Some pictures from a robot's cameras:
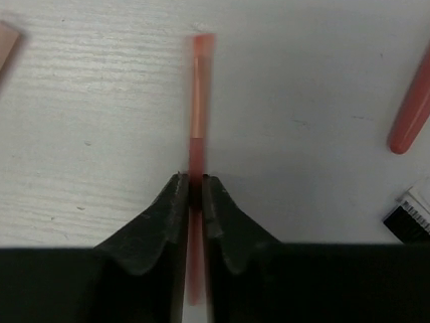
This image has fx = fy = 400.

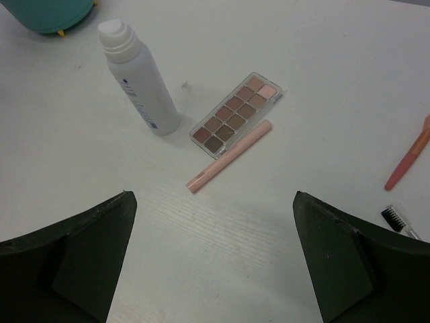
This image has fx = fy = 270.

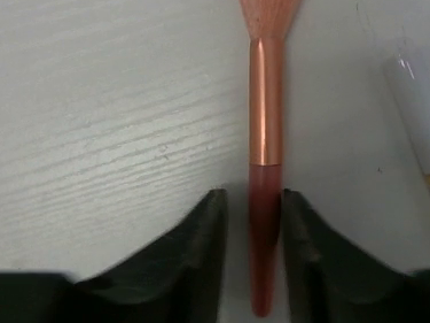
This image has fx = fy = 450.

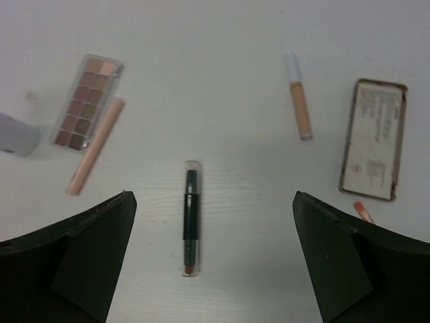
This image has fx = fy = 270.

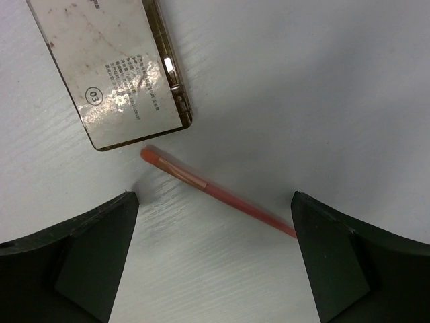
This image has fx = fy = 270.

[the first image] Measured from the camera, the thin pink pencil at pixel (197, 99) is 145 mm away.
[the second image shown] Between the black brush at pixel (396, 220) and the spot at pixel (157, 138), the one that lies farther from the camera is the spot at pixel (157, 138).
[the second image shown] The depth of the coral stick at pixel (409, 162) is 288 mm.
